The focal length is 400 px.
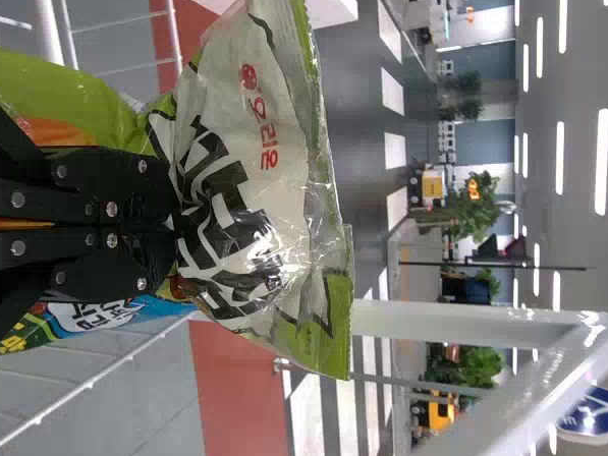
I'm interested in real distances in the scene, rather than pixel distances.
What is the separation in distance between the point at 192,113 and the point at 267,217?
5.7cm

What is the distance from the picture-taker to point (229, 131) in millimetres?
159

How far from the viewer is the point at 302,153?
0.152 m

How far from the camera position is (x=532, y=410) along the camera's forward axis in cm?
12.1

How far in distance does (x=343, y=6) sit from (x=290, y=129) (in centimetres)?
198.1

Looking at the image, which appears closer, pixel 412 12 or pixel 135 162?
pixel 135 162

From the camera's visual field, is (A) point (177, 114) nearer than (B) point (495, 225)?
Yes

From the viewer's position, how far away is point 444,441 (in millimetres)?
111

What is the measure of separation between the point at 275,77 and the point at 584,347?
0.157 meters

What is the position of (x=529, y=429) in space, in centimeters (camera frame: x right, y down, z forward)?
(6.8, 6.1, 11.9)

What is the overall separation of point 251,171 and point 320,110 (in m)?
0.035

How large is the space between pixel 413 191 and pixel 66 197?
7.546 metres

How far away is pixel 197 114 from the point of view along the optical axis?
0.167 metres

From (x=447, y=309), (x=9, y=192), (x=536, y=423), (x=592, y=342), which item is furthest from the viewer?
(x=447, y=309)

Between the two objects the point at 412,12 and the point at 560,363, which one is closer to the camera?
the point at 560,363

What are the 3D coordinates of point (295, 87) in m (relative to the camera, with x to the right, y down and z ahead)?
(-0.003, -0.051, 0.145)

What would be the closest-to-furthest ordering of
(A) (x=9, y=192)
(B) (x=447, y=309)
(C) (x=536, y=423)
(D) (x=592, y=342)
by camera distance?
1. (A) (x=9, y=192)
2. (C) (x=536, y=423)
3. (D) (x=592, y=342)
4. (B) (x=447, y=309)

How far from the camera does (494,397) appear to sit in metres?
0.128

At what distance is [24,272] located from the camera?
0.357 feet

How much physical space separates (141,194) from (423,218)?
24.613ft

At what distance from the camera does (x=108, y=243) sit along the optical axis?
0.434 feet

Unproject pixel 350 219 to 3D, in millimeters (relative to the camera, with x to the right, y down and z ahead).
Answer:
(516, -96, 4400)

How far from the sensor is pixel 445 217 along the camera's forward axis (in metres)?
7.236
